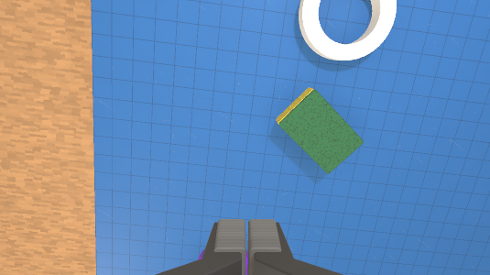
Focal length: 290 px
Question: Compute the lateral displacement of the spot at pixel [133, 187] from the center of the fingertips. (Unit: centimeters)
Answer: left by 16.2

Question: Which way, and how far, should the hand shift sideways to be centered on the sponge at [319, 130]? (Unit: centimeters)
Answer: right by 10.0

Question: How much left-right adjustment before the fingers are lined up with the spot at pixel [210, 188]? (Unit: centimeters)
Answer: left by 4.8

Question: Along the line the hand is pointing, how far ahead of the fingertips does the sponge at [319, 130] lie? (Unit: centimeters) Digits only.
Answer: 27.9

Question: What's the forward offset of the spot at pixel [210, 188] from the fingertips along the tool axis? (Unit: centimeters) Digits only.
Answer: 31.3

